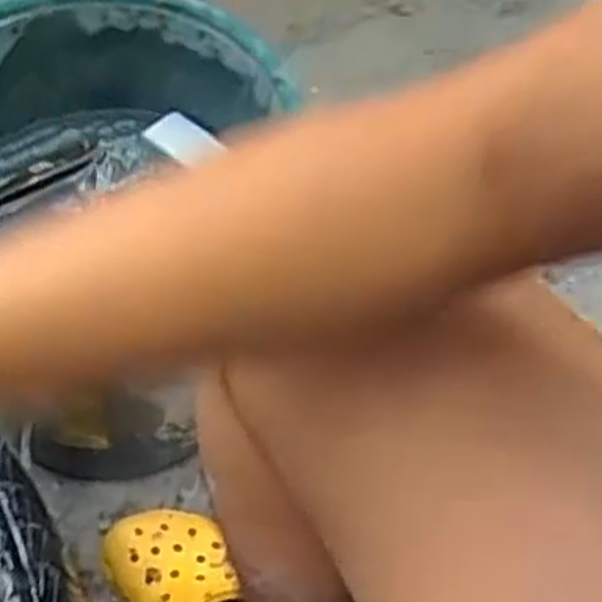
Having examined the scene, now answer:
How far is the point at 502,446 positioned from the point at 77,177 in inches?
19.53

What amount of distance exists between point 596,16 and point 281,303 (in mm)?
122

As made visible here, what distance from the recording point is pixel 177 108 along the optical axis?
793 mm

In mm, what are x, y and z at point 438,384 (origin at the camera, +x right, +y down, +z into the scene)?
(57, 37, 396)

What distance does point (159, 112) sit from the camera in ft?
2.627

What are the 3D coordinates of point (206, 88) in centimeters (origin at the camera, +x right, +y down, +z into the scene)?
(-8.1, -17.4, 76.2)

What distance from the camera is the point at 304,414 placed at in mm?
411

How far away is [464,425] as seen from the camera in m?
0.403

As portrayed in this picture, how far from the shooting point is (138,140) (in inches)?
30.77

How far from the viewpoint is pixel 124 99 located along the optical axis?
79.4cm

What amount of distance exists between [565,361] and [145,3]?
0.496m

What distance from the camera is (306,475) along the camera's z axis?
1.400 ft

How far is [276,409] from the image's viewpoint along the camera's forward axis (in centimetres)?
41.0

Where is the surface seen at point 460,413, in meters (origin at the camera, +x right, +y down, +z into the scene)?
(0.067, 0.050, 0.401)

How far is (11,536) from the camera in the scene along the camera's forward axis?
1.697 feet
